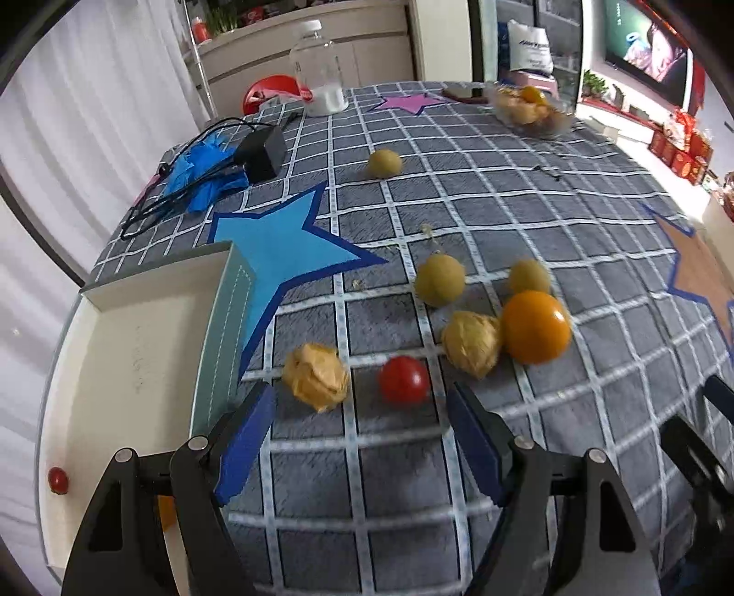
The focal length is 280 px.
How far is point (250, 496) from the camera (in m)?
0.108
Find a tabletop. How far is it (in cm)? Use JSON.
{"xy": [528, 193], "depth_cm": 18.7}
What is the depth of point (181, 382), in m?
0.143
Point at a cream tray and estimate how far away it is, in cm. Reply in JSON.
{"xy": [152, 330], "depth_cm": 16.9}
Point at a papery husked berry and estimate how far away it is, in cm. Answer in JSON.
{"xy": [315, 377], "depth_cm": 11.2}
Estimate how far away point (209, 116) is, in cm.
103.9
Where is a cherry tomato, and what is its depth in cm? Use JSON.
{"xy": [404, 379], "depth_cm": 11.2}
